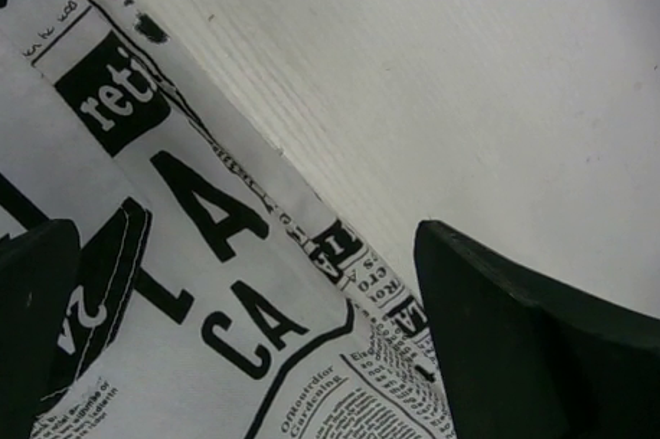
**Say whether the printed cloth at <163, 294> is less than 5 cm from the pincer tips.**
No.

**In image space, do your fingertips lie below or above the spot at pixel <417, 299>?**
Above.

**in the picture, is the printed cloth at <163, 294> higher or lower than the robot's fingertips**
Lower.

